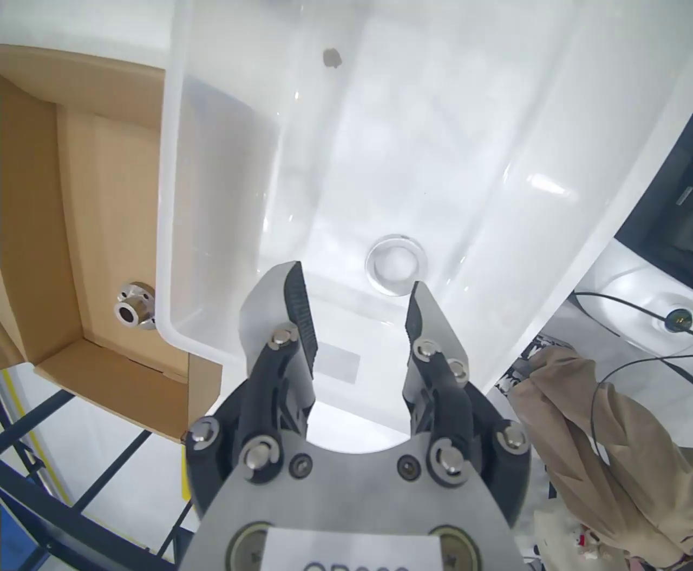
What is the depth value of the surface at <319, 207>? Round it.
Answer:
21 cm.
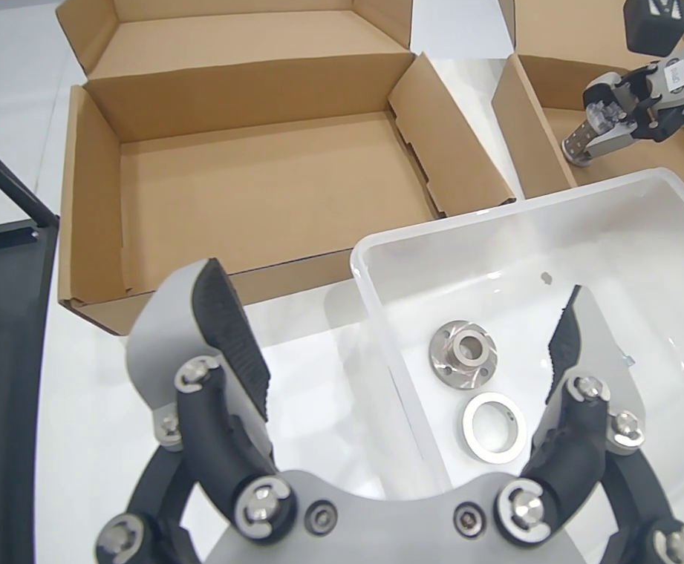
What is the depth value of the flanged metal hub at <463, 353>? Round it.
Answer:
29 cm.
